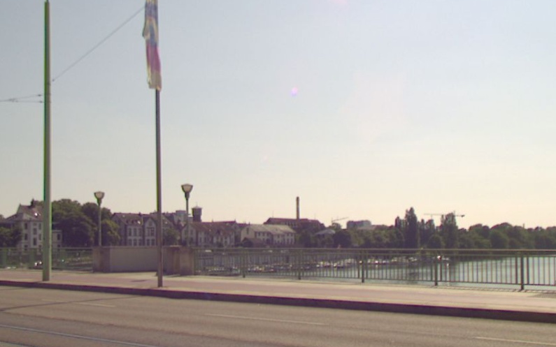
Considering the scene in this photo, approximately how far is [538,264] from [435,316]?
5387mm

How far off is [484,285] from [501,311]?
5736mm

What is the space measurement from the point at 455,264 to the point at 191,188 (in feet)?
35.5

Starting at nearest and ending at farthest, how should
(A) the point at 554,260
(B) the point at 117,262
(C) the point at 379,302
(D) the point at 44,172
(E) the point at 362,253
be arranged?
1. (C) the point at 379,302
2. (A) the point at 554,260
3. (E) the point at 362,253
4. (D) the point at 44,172
5. (B) the point at 117,262

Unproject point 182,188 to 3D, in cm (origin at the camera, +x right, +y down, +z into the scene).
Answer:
(-370, 56, 2679)

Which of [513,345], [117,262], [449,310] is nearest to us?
[513,345]

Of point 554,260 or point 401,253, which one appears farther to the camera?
point 401,253

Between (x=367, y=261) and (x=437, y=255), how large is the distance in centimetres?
234

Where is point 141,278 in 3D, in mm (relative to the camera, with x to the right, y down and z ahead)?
(-5298, 3971, 26523)

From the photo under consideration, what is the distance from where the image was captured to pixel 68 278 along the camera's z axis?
27.8 metres

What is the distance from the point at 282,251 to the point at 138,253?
8.31 meters

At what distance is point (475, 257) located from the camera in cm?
2001

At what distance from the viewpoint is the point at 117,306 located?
17.1 meters

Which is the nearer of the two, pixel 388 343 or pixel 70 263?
pixel 388 343

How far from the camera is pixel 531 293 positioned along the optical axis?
1834 cm

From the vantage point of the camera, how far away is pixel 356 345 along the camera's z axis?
1009cm

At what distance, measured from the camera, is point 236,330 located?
11731 millimetres

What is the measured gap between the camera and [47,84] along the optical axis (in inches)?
994

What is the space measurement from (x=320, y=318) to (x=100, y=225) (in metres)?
17.8

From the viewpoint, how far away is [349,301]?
53.9 feet

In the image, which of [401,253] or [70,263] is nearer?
[401,253]

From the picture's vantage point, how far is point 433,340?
10.9 m

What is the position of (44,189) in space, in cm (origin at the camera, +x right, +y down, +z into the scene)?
(-848, 57, 2476)
